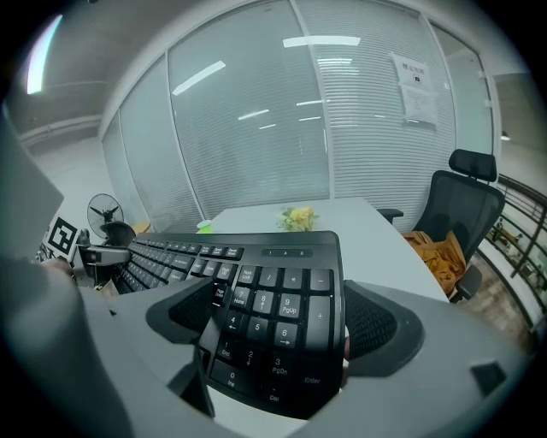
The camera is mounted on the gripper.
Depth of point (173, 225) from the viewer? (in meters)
~1.283 m
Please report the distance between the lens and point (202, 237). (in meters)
~0.132 m
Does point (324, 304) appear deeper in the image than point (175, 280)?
no
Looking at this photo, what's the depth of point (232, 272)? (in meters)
~0.103 m
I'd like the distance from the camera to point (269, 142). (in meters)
~0.711 m
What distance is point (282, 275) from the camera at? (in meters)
~0.098 m
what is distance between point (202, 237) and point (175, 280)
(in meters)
~0.054 m
